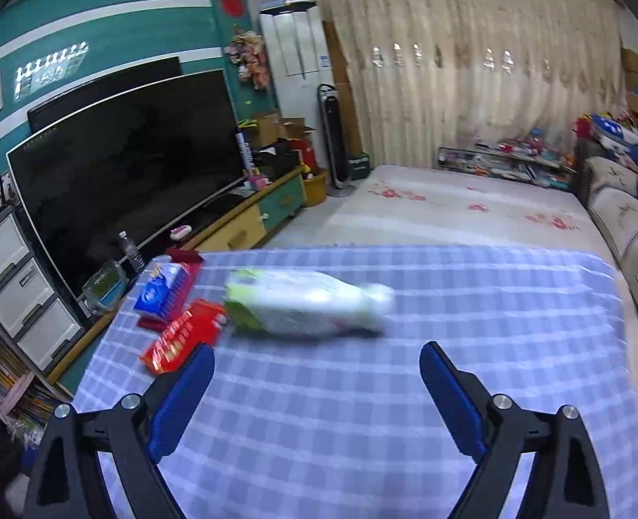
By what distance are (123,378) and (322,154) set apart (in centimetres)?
230.9

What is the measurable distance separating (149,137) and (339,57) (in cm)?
187.8

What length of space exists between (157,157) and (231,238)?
0.662m

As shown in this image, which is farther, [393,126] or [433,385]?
[393,126]

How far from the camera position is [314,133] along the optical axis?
2.176 meters

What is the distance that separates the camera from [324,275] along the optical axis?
0.816 feet

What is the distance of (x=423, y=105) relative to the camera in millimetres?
2110

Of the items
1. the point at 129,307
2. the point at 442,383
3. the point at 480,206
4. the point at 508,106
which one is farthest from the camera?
the point at 508,106

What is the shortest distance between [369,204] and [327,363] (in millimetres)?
1569

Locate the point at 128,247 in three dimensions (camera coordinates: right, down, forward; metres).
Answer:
(-0.871, -0.064, 1.030)

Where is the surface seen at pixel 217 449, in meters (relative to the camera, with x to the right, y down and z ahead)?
(-0.080, 0.149, 0.167)

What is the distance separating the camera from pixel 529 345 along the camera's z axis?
187 millimetres

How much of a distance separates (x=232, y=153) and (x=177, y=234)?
751 millimetres

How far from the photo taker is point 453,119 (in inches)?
81.47

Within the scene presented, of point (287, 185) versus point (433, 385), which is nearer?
point (433, 385)

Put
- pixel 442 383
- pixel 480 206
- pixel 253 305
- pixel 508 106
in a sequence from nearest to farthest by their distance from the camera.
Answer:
pixel 442 383 → pixel 253 305 → pixel 480 206 → pixel 508 106

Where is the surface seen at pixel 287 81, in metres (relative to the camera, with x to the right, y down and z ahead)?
(-0.267, -1.526, 1.968)

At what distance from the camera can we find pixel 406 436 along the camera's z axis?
0.158 meters

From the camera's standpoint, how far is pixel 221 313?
0.280 metres

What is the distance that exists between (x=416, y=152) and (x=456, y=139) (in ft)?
1.386

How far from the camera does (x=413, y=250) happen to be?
11.32 inches

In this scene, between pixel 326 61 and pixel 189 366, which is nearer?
pixel 189 366

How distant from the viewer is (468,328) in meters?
0.221
